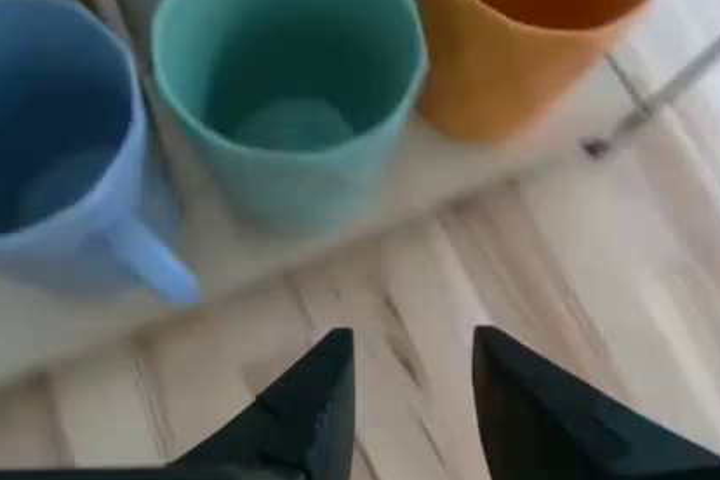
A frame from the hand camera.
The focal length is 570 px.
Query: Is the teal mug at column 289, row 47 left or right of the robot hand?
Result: left
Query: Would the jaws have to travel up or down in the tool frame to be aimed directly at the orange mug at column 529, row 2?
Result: up
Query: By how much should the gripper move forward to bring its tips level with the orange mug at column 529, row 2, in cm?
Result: around 19.5 centimeters
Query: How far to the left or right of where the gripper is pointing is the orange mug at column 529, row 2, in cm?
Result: 6.7 centimeters right
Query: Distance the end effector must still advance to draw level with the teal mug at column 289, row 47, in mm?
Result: around 150 millimeters
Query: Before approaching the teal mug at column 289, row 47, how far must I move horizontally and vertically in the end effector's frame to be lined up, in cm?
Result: 4.2 centimeters left; 5.4 centimeters up
